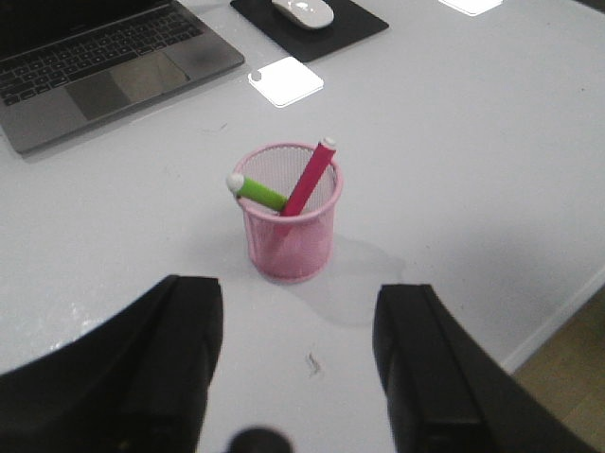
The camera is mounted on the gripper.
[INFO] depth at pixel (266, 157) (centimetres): 39.3
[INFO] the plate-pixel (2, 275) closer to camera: not in the image
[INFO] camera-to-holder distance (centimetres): 36.3
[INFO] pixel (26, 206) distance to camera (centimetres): 47.7
